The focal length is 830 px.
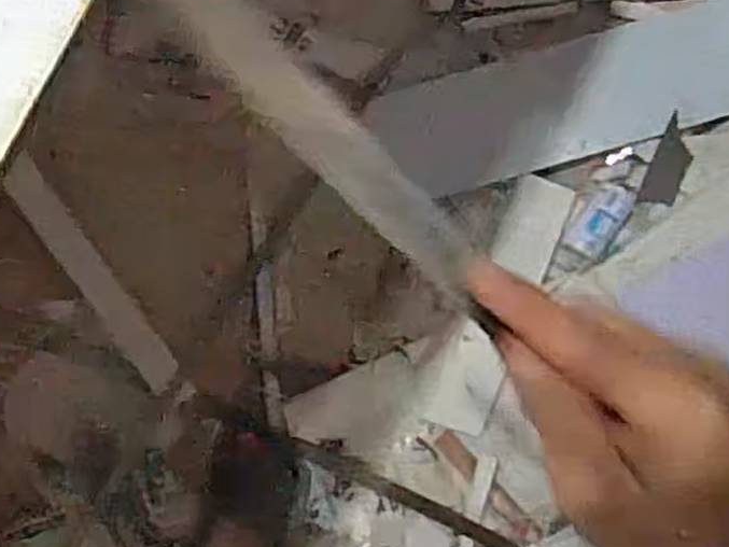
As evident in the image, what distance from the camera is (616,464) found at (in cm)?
30.8

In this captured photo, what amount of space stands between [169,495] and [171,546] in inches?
2.69

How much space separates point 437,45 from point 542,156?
0.671ft

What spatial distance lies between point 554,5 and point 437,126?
0.21 meters

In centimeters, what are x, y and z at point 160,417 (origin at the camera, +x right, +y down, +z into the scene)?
(-27.0, 18.8, 108.9)

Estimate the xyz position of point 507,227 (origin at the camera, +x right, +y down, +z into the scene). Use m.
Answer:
(0.190, -0.064, 1.150)

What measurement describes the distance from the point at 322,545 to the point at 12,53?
0.99 m

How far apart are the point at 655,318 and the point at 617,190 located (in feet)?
1.90

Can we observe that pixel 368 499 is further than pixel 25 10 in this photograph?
Yes

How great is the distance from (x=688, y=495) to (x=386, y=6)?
2.866 ft

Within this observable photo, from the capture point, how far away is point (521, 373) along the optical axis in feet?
1.03

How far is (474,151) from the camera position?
3.674 feet

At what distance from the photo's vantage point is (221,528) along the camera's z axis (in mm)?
1131

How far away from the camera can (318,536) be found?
45.64 inches

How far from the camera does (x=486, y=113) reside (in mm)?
1105

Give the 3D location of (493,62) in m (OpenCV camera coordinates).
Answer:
(0.165, -0.274, 1.086)

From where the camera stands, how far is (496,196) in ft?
3.77

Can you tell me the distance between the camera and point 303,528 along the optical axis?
1.15 m

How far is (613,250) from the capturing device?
3.745ft
